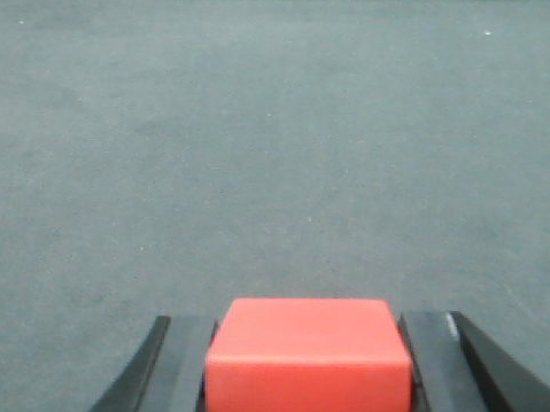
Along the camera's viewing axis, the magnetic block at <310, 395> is 94 mm out.
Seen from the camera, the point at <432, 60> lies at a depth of 703 mm.
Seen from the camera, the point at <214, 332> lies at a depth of 102 mm.
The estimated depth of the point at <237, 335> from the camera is 101 mm.
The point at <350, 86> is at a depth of 667 mm.
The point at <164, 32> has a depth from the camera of 838 mm.
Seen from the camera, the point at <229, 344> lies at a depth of 97 mm.
